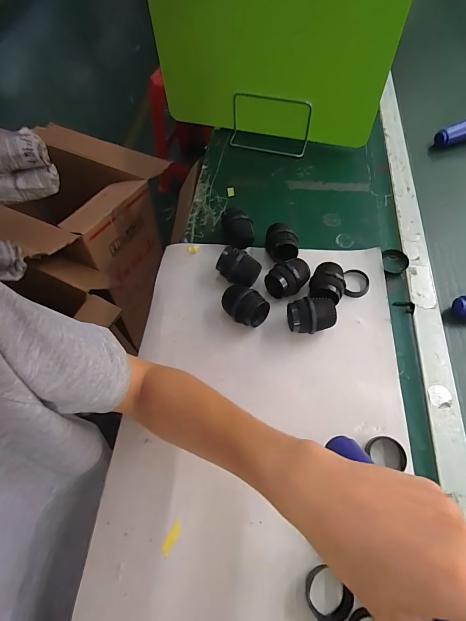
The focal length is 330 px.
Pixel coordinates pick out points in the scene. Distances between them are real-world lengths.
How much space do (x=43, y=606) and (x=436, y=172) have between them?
0.909 meters

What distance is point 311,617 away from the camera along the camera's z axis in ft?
1.020

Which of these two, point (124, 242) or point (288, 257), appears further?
point (124, 242)

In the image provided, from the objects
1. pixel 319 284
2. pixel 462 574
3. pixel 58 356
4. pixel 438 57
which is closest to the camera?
pixel 462 574

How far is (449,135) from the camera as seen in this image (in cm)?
62.0

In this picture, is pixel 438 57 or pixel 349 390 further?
pixel 438 57

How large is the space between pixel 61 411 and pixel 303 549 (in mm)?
276

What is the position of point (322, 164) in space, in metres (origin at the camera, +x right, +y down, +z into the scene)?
(0.169, -0.276, 0.614)

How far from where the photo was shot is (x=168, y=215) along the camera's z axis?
5.301 ft

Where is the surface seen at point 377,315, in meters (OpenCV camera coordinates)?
(0.203, 0.006, 0.455)

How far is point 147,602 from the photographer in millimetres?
331

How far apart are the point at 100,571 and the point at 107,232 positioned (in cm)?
73.1

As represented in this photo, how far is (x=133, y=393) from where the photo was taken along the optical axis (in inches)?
13.19

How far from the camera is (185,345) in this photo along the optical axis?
460 millimetres

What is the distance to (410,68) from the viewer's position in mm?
867

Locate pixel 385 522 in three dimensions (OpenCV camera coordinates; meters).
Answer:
(0.081, 0.111, 0.173)

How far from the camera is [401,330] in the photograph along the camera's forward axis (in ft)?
1.466

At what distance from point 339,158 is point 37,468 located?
662mm

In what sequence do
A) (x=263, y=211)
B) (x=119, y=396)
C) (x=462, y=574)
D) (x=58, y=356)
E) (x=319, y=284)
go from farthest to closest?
(x=263, y=211) → (x=319, y=284) → (x=119, y=396) → (x=58, y=356) → (x=462, y=574)

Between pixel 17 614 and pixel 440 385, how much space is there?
1.749 feet

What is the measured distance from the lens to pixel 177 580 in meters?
0.337

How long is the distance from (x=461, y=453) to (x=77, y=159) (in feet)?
3.749

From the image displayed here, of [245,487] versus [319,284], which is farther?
[319,284]
